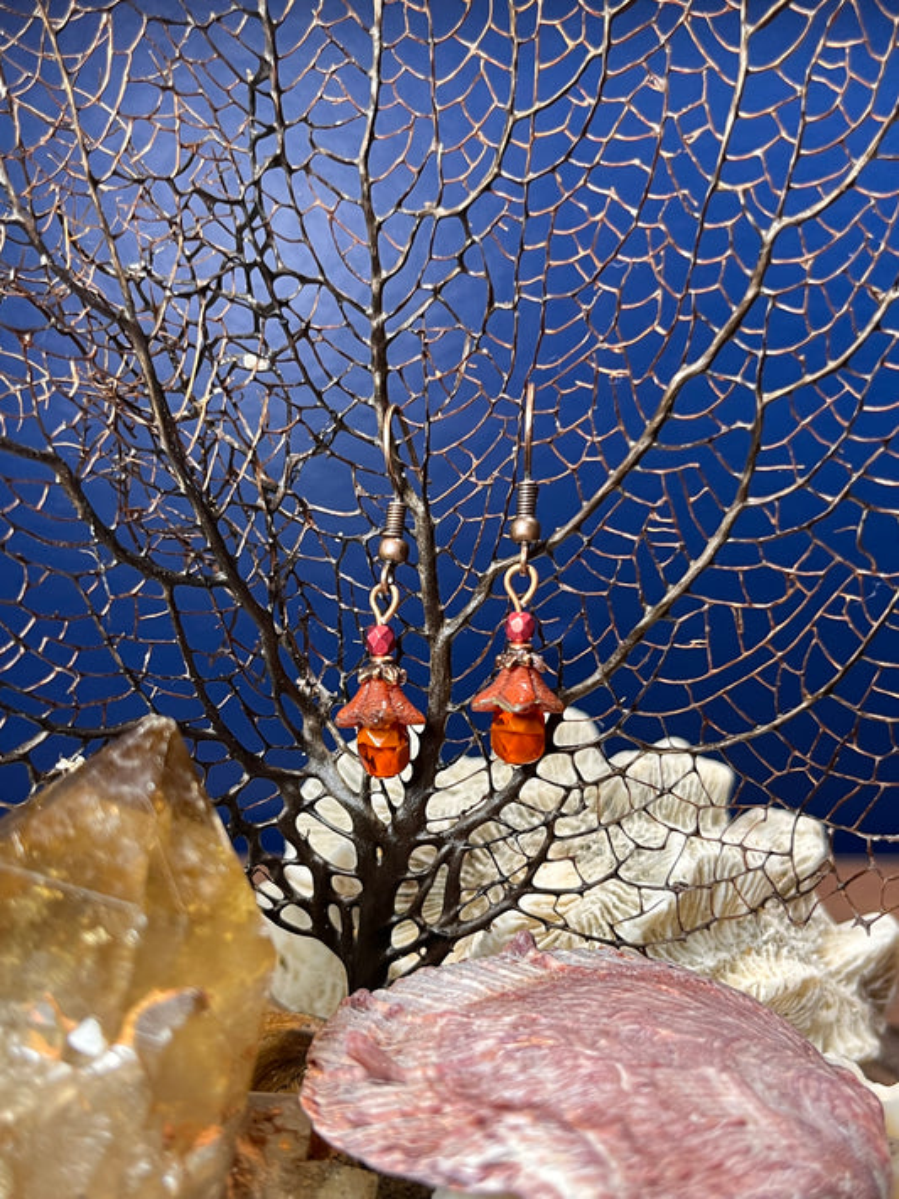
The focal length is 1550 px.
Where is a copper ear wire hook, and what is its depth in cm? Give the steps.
Position in the image: (525, 488)
Endpoints: (508, 589), (528, 383)
Size in the image = √((528 - 508)² + (589 - 383)²) = 207 px
True size ≈ 2.4 cm
Depth = focal length × true size / size in the image = 1550 × 2.4 / 207 = 18.0 cm
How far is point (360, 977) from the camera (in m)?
0.19
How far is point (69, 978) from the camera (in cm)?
14.6
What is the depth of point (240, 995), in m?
0.15
